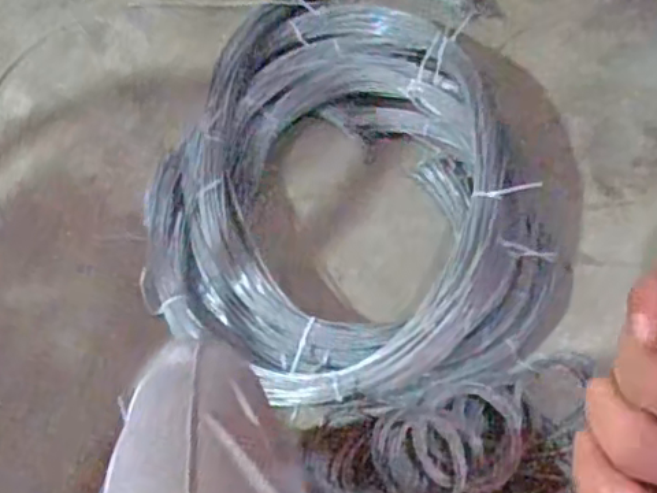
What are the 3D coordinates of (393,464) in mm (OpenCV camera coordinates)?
(89, 300, 1072)

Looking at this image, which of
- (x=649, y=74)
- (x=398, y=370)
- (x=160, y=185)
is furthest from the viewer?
(x=649, y=74)

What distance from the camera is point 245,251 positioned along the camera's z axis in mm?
1167

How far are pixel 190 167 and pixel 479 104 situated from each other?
1.442 ft

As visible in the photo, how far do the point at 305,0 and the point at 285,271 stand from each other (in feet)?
1.537

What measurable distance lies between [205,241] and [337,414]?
0.321 metres

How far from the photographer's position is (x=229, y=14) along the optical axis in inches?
59.22

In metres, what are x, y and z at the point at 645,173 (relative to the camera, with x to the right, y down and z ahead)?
(0.514, -0.119, 1.261)

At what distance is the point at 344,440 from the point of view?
1080 millimetres

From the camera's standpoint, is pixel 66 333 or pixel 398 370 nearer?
pixel 398 370

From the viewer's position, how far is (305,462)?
1.071 m

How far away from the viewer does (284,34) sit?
1312mm

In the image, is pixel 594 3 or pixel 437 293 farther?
pixel 594 3

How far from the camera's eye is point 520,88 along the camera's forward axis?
1.251 meters

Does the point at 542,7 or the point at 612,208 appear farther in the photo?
the point at 542,7

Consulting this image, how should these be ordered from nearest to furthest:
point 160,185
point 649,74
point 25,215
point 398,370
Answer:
1. point 398,370
2. point 160,185
3. point 25,215
4. point 649,74

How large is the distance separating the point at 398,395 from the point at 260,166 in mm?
434

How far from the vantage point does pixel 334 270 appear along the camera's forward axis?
4.193 feet

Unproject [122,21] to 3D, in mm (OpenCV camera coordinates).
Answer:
(-380, -415, 1487)

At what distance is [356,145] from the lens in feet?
4.144

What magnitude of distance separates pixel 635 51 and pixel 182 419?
1219 mm

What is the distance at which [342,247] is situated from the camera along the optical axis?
1.278 meters

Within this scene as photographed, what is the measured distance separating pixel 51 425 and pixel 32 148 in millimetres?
470
